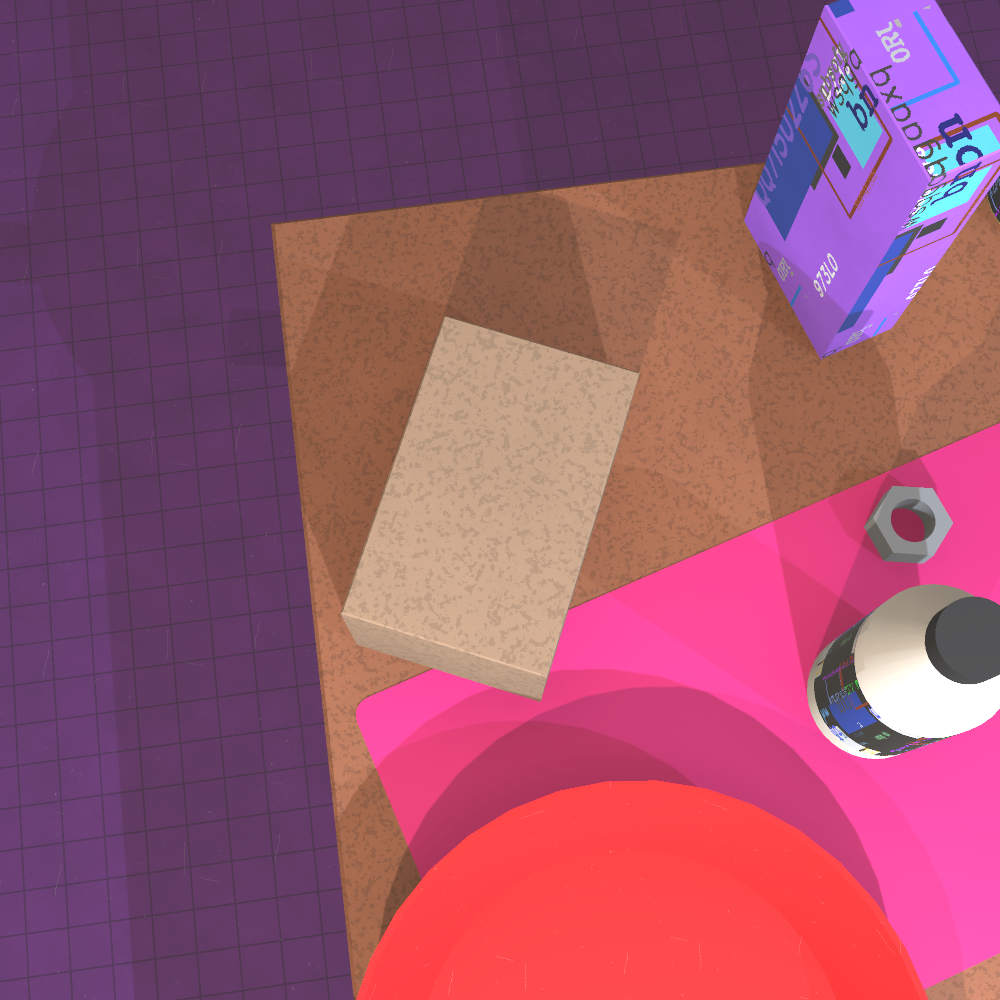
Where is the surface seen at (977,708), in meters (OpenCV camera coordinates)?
(0.180, 0.079, 0.538)

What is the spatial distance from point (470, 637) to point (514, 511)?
2.21 inches

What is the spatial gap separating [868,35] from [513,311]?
0.227m

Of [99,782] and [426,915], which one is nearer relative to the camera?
[426,915]

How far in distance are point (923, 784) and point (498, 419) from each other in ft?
0.831

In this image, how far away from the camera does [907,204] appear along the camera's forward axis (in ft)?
1.796

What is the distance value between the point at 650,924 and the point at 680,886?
0.069ft

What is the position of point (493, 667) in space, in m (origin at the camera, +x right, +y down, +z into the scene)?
(-0.003, 0.070, 0.597)

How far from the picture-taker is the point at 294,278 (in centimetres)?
70.8

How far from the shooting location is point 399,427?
687 millimetres

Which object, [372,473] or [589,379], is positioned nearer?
[589,379]

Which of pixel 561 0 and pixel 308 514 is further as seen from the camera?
pixel 561 0

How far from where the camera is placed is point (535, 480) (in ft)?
1.971

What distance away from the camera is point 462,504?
0.598 metres

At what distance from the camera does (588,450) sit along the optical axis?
60.4 centimetres

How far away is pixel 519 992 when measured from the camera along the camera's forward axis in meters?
0.614

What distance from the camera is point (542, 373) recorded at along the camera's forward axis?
0.613 metres

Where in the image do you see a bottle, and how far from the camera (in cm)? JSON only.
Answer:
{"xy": [909, 673], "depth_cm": 53.5}
